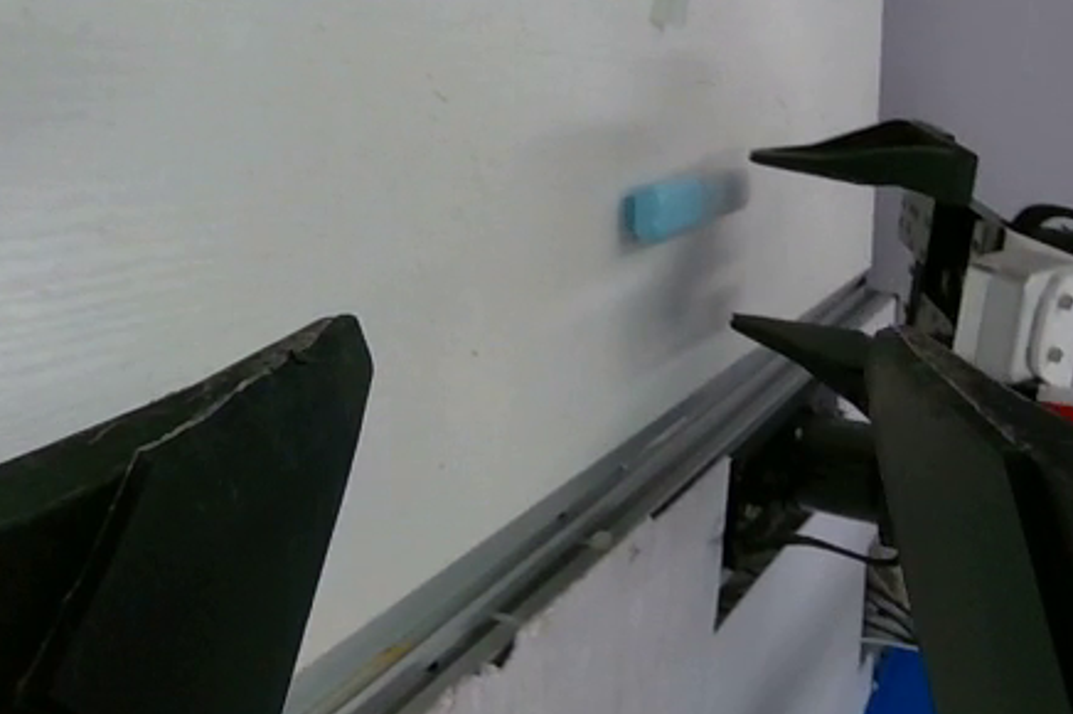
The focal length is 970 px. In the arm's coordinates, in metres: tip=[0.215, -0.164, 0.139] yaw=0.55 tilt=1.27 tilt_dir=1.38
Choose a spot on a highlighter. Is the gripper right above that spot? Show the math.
Highlighter: at (687, 208)
Where the gripper would land: (93, 287)
Offset right in the image ≈ 0.276 m
Offset up in the image ≈ -0.003 m
Image right, in the arm's axes = (cos(yaw), sin(yaw)) = (cos(0.55), sin(0.55)) = (0.853, 0.523)
Image up, in the arm's axes = (-sin(yaw), cos(yaw)) = (-0.523, 0.853)
Move = offset right × image right + offset up × image up = 0.276 × (0.853, 0.523) + (-0.003) × (-0.523, 0.853) = (0.237, 0.142) m
Goal = tip + move = (0.215, -0.164) + (0.237, 0.142) = (0.452, -0.022) m
Distance to move = √(0.237² + 0.142²) = 0.276 m
Lined up (within 0.02 m)? 0.276 ≥ 0.02, so no
